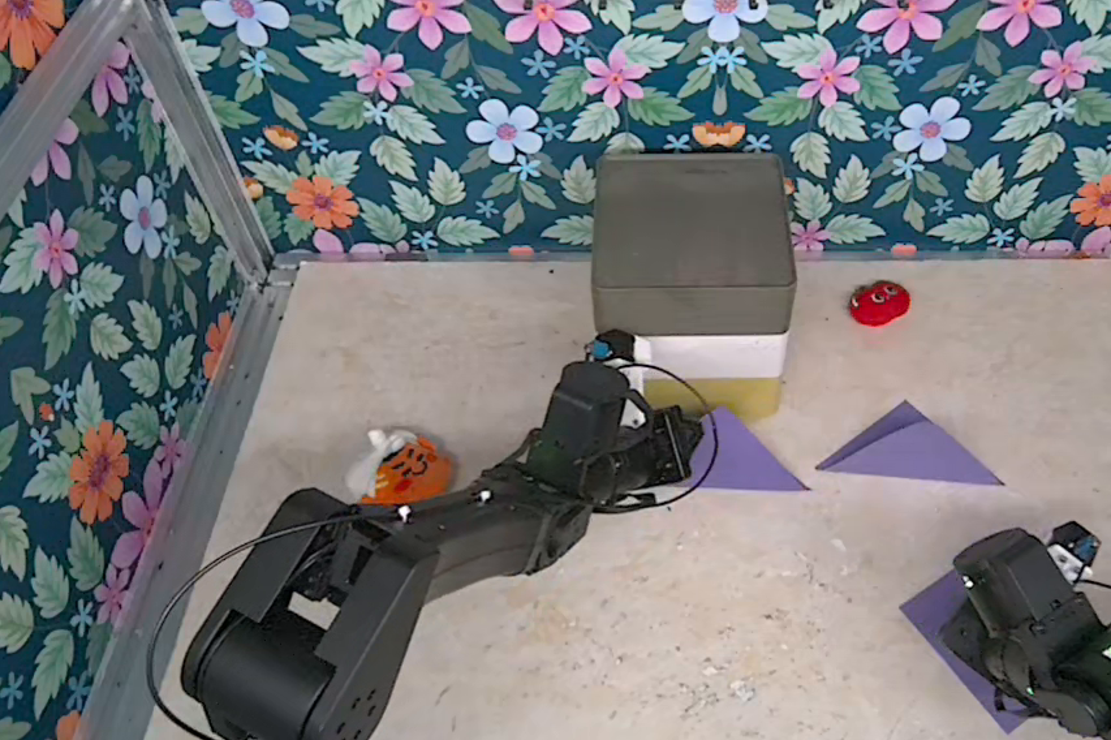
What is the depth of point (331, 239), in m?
1.242
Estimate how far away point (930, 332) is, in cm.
116.4
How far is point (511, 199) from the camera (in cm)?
119.7
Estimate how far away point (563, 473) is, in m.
0.758
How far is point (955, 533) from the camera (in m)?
0.986
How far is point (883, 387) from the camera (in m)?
1.107
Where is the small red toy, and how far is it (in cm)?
(883, 302), 114.1 cm
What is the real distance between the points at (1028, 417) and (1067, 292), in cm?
22.0
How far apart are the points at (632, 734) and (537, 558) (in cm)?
26.2
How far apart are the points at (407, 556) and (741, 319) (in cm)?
51.2
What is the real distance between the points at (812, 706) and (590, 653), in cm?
21.1
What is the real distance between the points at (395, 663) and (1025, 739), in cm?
61.0
